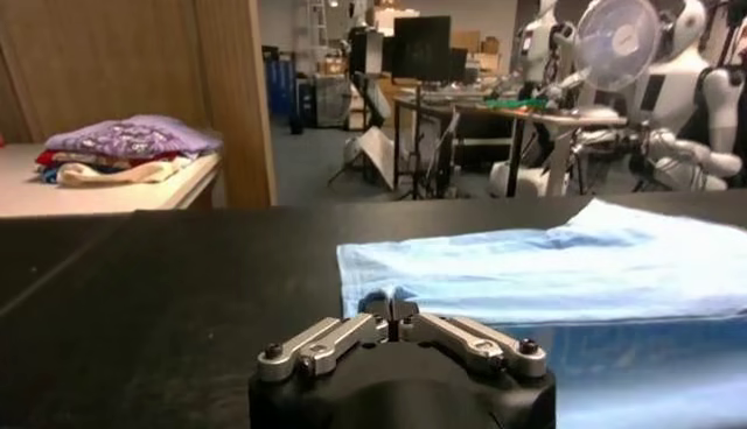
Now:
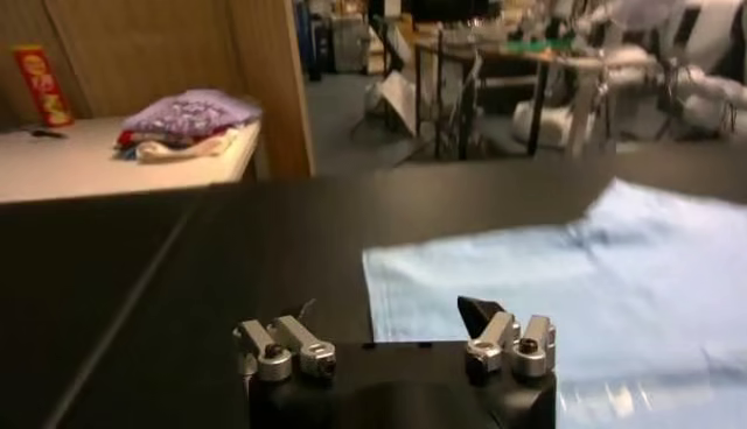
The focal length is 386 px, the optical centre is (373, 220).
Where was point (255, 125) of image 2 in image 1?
[210, 157]
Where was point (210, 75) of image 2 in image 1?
[174, 107]
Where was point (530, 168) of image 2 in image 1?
[524, 209]
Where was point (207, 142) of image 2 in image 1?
[145, 167]
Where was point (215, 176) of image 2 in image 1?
[149, 204]
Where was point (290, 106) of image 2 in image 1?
[254, 139]
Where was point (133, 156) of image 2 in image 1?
[53, 179]
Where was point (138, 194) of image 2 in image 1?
[33, 219]
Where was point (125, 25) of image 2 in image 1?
[81, 47]
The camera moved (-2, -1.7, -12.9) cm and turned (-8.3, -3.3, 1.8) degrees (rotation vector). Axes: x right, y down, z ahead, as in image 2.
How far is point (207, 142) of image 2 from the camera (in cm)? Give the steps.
In image 1: (145, 167)
Lens distortion: small
Corrected for the turn = (145, 167) rotated by (8.3, 3.3, -1.8) degrees = (166, 118)
Shift in x = 166 - 207 = -41 px
Pixels from centre = 166 - 373 = -207 px
Depth = (focal length * move right - pixels from centre * move ahead) / shift = (386 * (-2) - (-207) * (-12.9)) / (-41) = (-772 - 2670.3) / (-41) = -3442.3 / (-41) = 84.0 cm
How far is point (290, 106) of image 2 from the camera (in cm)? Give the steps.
In image 1: (254, 139)
Lens distortion: small
Corrected for the turn = (254, 139) rotated by (8.3, 3.3, -1.8) degrees = (270, 84)
Shift in y = 84 - 106 = -22 px
Pixels from centre = 84 - 220 = -136 px
Depth = (focal length * move down - pixels from centre * move ahead) / shift = (386 * (-1.7) - (-136) * (-12.9)) / (-22) = (-656.2 - 1754.4) / (-22) = -2410.6 / (-22) = 109.6 cm
